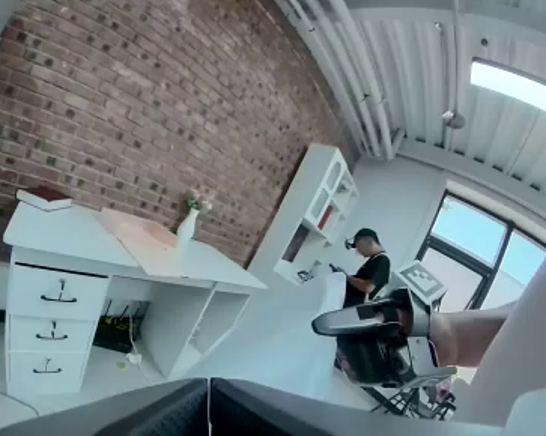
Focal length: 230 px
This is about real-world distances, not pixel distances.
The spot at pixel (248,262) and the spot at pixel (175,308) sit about 45.4in from each other.
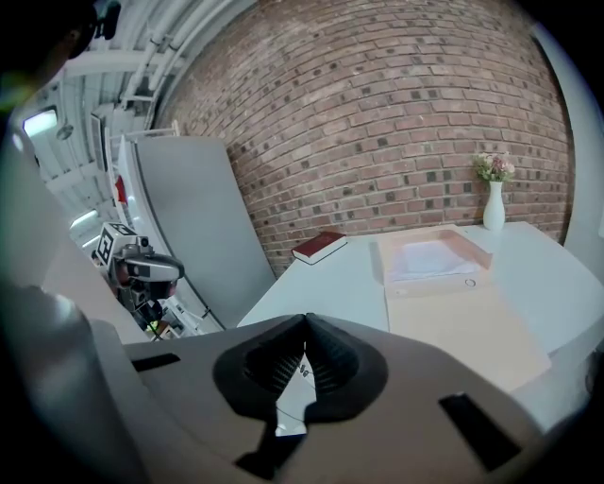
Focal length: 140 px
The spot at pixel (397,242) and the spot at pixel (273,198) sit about 27.9in from each other.
